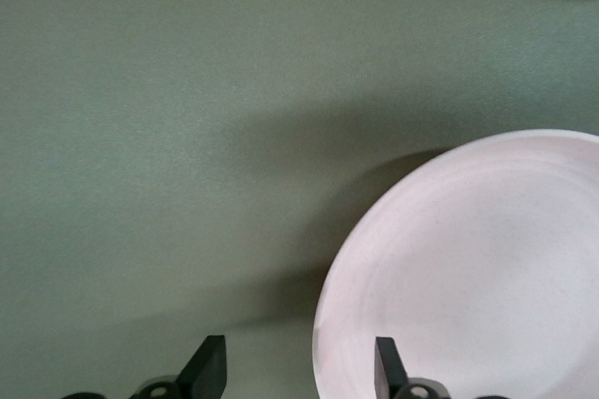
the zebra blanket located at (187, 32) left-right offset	Zebra blanket not found.
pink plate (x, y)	(500, 290)
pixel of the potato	Potato not found.
